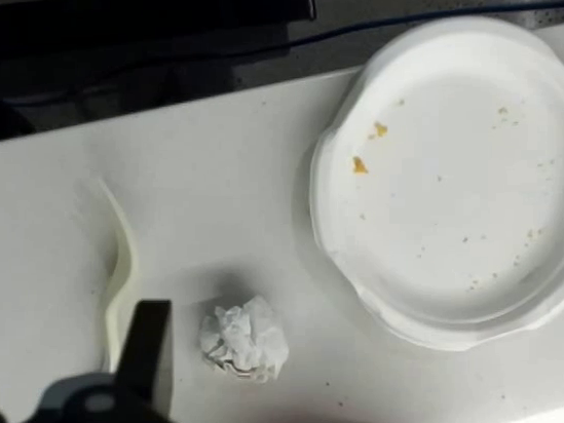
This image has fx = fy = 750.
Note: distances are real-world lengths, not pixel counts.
Let me check the distance from the point at (39, 218) to the point at (367, 312). Tell me briefly.
Answer:
The distance is about 15.5cm.
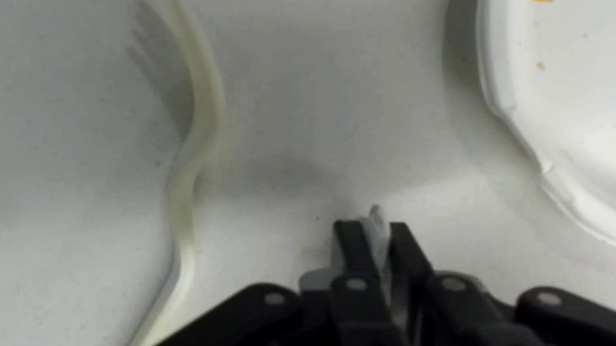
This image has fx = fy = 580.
Let me check the distance from the point at (148, 57) to the point at (253, 103). Tell me briefly.
Answer:
The distance is about 3.5cm.
